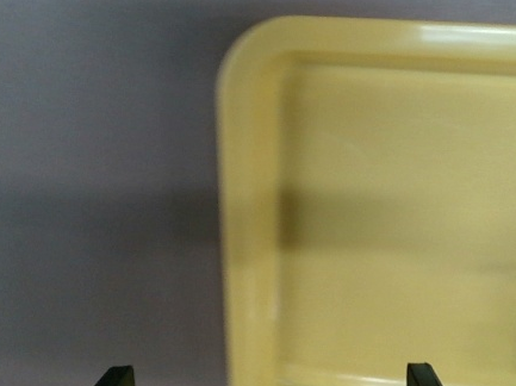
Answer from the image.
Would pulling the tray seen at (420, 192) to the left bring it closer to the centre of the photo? yes
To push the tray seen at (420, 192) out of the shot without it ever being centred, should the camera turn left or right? left
